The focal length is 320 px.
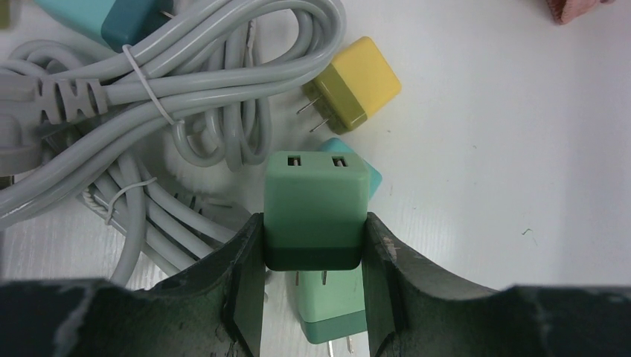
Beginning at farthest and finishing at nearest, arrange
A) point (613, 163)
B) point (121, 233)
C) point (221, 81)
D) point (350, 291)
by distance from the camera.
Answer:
point (613, 163)
point (350, 291)
point (121, 233)
point (221, 81)

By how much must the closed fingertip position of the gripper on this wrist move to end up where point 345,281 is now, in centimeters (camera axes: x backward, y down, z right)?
(-2.9, 3.8, 1.6)

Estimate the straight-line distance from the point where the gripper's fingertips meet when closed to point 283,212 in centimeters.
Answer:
3.3

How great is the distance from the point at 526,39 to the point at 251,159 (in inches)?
9.27

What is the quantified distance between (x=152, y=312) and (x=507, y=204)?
25.9cm

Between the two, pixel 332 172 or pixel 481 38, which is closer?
pixel 332 172

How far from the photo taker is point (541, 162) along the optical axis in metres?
0.253

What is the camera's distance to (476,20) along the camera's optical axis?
0.237m

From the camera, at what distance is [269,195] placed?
0.118 metres

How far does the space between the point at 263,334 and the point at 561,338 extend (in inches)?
7.35

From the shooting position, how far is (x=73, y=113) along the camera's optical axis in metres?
0.108

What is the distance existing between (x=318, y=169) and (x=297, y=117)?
89 millimetres

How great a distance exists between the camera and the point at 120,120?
0.393 ft

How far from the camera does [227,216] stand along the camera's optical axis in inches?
6.57

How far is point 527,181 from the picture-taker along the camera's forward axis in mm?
249

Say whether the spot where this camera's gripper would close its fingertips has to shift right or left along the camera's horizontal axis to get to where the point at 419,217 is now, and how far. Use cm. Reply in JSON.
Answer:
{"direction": "right", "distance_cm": 7.0}

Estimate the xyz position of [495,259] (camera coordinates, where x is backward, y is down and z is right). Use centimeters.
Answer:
(-24.0, 6.0, 13.2)

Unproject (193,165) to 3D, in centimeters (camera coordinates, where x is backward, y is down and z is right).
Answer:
(-18.2, -0.8, -7.2)

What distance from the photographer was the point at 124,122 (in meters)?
0.121

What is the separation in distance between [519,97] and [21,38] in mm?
315

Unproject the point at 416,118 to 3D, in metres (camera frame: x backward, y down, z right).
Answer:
(-0.222, -0.042, 0.066)

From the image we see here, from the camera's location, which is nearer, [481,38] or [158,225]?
[158,225]

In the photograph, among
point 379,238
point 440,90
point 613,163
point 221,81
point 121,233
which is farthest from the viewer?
point 613,163

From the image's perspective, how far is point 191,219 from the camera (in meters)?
0.150

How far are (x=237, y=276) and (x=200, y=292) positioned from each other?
19mm

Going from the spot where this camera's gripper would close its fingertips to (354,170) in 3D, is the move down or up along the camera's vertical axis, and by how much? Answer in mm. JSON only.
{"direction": "up", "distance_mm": 22}
